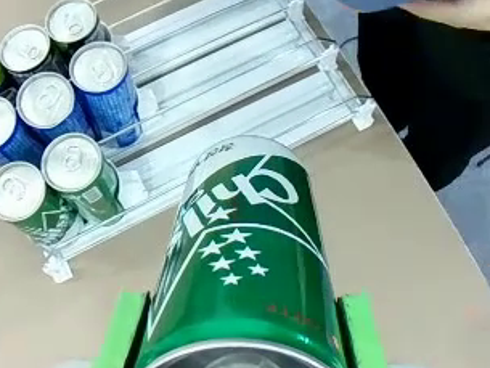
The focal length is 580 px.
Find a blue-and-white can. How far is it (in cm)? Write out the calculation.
Location: (98, 69)
Edge pixels: (85, 101), (134, 88)
Size in pixels = sqrt((134 - 85)**2 + (101 - 88)**2) = 51 px
Actual size ~ 4.7 cm
Distance from the camera = focal length * actual size / size in pixels = 580 * 4.7 / 51 = 53.5 cm
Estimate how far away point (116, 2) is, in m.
0.686
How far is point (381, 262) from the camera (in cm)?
57.7
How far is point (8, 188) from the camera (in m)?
0.465
